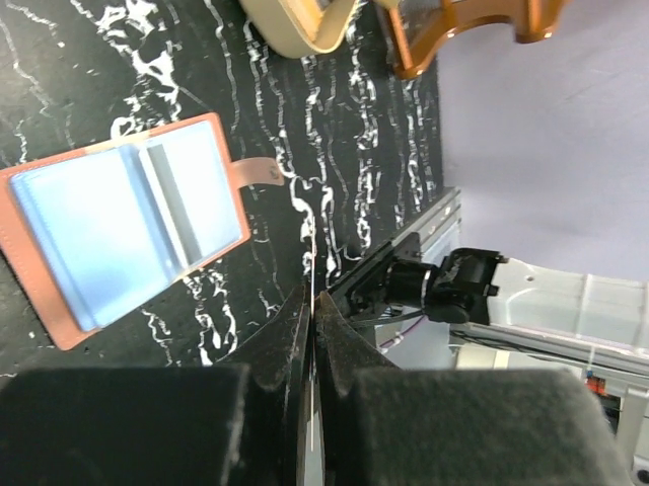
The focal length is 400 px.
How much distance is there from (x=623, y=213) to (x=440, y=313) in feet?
1.218

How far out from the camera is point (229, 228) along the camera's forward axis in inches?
12.20

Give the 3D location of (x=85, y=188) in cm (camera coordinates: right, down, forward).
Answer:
(-13.0, -3.2, 22.1)

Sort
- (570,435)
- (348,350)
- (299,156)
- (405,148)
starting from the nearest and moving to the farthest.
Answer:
1. (570,435)
2. (348,350)
3. (299,156)
4. (405,148)

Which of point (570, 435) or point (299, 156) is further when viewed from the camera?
point (299, 156)

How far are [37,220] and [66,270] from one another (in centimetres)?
3.1

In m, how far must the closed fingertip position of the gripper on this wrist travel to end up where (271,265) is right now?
0.221

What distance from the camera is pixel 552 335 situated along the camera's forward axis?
42.1 cm

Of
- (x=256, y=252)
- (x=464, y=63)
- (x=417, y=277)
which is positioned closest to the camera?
(x=256, y=252)

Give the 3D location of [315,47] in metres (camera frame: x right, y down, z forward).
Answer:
(-0.001, -0.158, 0.314)

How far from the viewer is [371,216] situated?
50.6 centimetres

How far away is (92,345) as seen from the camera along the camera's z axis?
24.5cm

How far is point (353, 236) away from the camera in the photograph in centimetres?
47.6

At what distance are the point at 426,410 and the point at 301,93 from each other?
37.7 centimetres

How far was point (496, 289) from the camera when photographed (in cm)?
43.4

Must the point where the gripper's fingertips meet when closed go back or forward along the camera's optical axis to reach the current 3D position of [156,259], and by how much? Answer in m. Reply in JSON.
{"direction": "forward", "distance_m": 0.114}

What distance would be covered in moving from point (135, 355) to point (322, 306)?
201 mm

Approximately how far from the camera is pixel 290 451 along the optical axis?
0.202 feet

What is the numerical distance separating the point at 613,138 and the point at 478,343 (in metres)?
0.442

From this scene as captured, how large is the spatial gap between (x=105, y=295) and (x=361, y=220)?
1.024 ft

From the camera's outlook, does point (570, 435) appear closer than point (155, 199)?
Yes

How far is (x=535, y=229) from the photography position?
69.3 centimetres

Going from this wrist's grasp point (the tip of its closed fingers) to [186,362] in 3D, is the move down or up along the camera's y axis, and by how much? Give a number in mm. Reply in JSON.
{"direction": "down", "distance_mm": 71}

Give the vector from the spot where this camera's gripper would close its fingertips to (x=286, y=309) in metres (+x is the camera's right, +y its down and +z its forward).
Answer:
(-0.007, 0.000, -0.029)

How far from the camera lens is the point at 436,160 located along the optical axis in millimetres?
657

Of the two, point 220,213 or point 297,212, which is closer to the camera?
point 220,213

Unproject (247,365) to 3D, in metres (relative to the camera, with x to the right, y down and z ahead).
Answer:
(-0.013, 0.023, 0.076)
